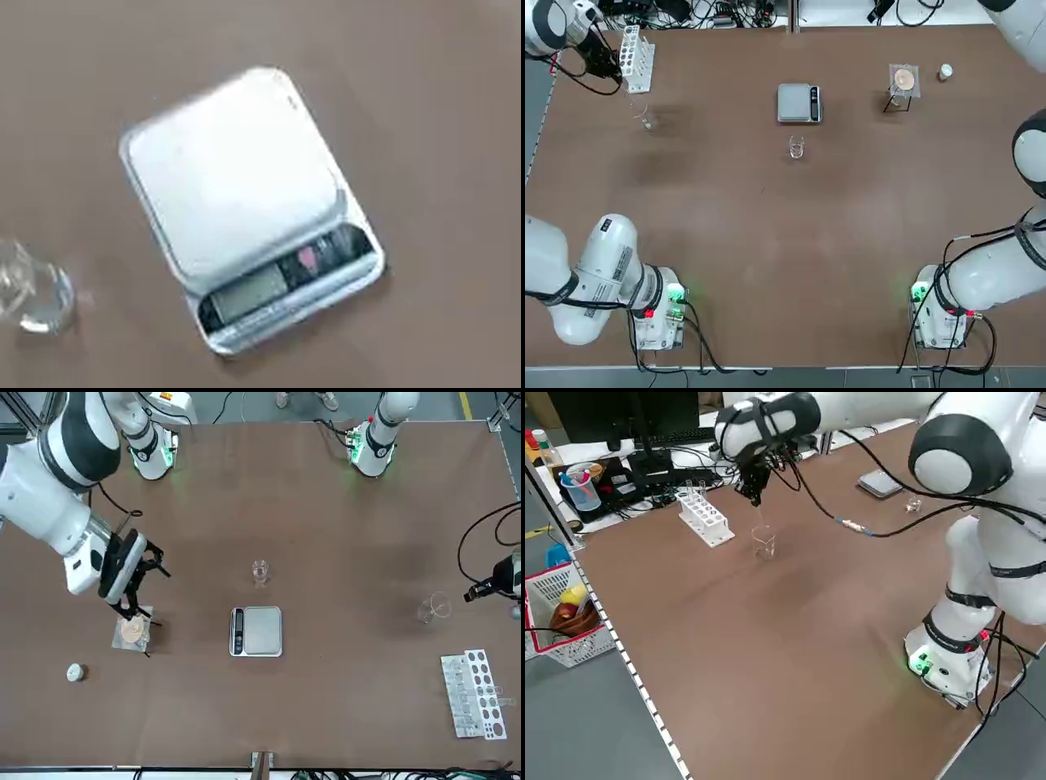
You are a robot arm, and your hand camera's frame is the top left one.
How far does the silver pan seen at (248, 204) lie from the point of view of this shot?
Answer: 55.4 cm
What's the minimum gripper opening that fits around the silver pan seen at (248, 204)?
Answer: 14.6 cm
